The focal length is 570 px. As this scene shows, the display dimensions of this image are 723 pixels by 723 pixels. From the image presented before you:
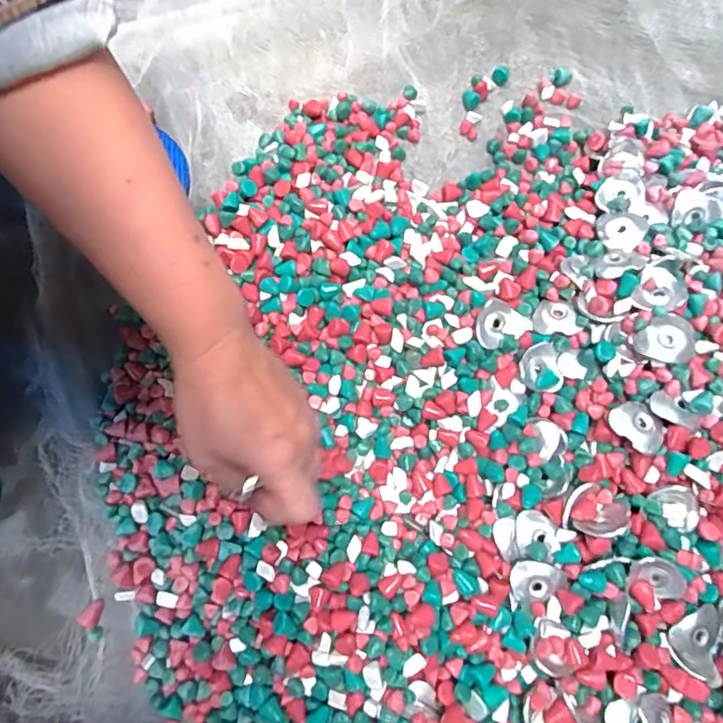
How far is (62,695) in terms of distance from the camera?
0.37 m

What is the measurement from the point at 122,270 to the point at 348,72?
315 mm

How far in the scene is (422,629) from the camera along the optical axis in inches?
14.28

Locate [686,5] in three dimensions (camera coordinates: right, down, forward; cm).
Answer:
(27.6, -30.2, 48.0)

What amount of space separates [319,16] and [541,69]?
201mm

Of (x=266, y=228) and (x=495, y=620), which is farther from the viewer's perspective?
(x=266, y=228)

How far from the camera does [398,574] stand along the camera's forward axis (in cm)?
37.8

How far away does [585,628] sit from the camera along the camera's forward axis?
357 millimetres

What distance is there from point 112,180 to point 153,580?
0.27 m

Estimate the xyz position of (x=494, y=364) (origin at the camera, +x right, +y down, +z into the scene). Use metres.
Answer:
(0.097, 0.002, 0.413)

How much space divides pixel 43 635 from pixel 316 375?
0.847 feet

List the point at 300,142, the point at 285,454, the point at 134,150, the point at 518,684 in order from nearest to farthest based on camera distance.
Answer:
the point at 134,150 → the point at 285,454 → the point at 518,684 → the point at 300,142

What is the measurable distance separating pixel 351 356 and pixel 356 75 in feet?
0.85

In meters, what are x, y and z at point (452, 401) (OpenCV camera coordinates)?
(0.066, 0.029, 0.409)

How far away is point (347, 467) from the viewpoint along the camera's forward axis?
0.41 m

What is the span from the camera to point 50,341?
439 mm

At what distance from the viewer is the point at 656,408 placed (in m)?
0.39

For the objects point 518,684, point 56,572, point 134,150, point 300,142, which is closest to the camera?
point 134,150

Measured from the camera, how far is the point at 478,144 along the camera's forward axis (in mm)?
486

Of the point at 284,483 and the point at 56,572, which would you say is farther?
the point at 56,572

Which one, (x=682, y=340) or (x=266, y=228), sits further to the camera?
(x=266, y=228)

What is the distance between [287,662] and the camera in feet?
1.21

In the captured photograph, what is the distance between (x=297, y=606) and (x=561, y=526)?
0.18 metres
